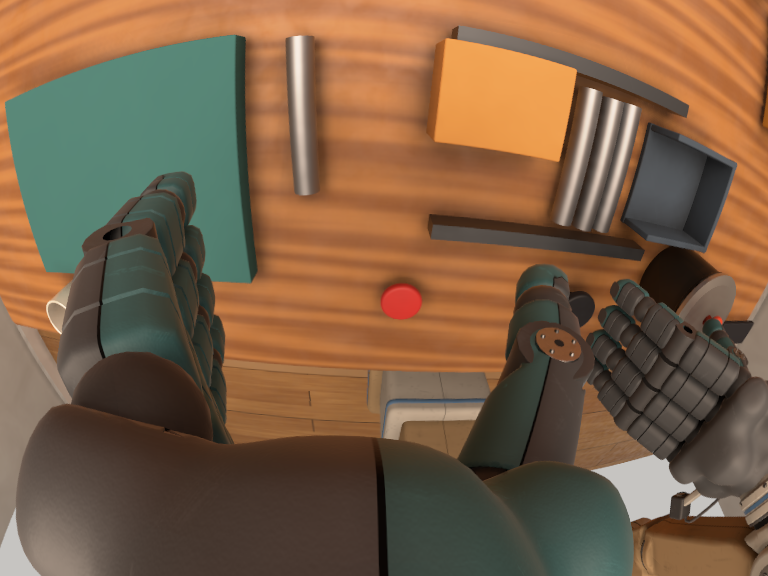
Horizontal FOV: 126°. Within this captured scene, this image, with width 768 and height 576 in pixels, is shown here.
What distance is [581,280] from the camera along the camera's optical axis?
1.354 ft

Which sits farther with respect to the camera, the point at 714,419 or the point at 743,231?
the point at 743,231

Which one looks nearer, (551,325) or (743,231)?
(551,325)

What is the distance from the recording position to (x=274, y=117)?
300 millimetres

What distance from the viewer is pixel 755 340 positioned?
141.4 centimetres

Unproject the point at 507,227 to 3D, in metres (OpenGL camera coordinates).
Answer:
(0.130, 0.064, -0.351)

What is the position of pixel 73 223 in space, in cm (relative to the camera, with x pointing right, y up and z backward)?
(-39.2, 8.1, -31.5)

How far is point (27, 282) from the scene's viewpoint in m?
0.39

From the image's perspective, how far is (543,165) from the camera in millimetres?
330

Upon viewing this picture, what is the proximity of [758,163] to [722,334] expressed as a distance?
32.5cm

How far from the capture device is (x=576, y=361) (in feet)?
0.35

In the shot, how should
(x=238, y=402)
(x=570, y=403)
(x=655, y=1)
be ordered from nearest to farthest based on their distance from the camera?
1. (x=570, y=403)
2. (x=655, y=1)
3. (x=238, y=402)

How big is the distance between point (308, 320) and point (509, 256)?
260 millimetres

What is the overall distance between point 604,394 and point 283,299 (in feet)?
1.21

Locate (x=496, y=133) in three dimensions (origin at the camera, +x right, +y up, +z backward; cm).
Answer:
(9.5, 13.1, -26.7)

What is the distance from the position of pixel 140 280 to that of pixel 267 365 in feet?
5.34

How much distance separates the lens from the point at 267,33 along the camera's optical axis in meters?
0.25

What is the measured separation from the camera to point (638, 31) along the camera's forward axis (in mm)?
233

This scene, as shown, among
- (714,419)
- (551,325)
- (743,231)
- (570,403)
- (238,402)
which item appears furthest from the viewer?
(238,402)

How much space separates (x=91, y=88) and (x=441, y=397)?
0.83m

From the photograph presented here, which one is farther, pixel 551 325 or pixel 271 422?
pixel 271 422

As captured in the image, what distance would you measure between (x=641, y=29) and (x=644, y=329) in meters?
0.32

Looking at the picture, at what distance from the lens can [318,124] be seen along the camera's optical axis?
12.06 inches
